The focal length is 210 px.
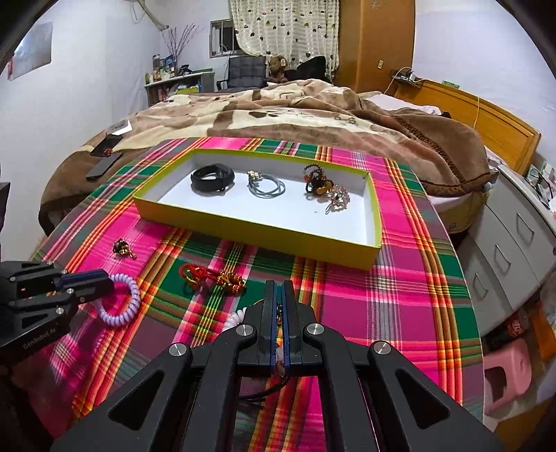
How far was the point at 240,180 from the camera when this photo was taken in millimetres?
299

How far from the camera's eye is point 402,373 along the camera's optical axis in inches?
1.98

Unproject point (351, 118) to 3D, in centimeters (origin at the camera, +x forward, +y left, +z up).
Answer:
(83.6, -34.2, 52.6)

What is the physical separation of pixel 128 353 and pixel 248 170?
0.288 m

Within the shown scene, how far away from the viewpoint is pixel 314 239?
182 millimetres

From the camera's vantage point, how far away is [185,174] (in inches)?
12.38

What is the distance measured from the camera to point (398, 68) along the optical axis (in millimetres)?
1283

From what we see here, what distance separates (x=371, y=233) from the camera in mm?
210

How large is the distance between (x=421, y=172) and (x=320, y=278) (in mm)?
577

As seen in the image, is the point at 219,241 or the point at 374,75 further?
the point at 374,75

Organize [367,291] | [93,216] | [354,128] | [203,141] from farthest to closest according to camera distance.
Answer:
[354,128] → [203,141] → [93,216] → [367,291]

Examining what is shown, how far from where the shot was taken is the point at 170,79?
171.5 centimetres

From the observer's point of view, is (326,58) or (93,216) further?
(326,58)

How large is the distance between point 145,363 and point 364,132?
87.8 centimetres

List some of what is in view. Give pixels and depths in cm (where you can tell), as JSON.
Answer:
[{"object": "yellow tray", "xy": [257, 236], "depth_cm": 19.9}, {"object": "black band", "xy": [212, 177]}, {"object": "white coil bracelet", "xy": [236, 320]}]

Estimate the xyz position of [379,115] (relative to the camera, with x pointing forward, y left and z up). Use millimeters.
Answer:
(847, -506, 576)

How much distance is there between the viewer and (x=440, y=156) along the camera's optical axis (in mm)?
544

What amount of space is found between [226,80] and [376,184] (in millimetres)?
2539
